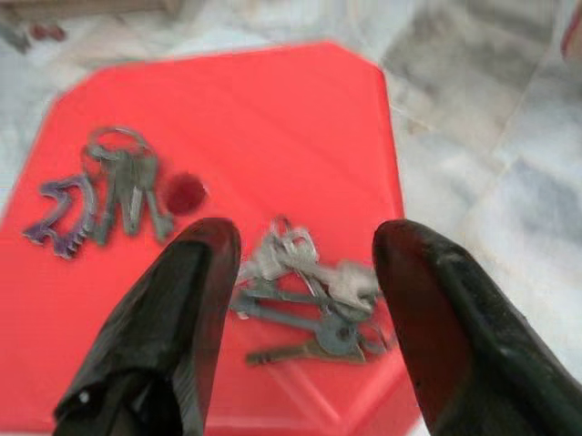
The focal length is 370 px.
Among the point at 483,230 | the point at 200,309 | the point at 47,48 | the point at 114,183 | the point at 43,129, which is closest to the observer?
the point at 200,309

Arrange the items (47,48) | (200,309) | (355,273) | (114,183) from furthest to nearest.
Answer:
(47,48), (114,183), (355,273), (200,309)

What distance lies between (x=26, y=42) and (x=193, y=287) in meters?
1.396

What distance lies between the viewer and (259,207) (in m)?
0.212

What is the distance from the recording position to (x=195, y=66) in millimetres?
280

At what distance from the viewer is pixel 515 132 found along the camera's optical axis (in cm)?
73.2

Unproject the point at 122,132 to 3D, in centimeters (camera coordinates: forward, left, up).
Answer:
(25.2, 11.7, 5.9)

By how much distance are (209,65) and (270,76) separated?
5.0cm

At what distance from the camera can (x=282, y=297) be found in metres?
0.182

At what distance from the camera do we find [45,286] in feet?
0.684

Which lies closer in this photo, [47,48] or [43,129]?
[43,129]

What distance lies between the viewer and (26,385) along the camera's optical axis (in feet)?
0.609

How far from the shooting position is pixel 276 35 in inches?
37.42

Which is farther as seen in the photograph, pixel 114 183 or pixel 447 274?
pixel 114 183

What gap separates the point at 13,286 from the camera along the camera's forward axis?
0.696 ft

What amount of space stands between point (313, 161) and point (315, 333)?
0.334ft

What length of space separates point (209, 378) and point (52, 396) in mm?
159

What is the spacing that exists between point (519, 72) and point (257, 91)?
0.797m

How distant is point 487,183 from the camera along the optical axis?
68.5 centimetres

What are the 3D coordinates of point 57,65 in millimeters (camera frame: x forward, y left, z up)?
(1014, 653, 426)

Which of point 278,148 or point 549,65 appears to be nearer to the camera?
point 278,148

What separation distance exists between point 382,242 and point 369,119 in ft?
0.493

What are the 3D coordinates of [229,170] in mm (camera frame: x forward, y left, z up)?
(228, 38, 30)
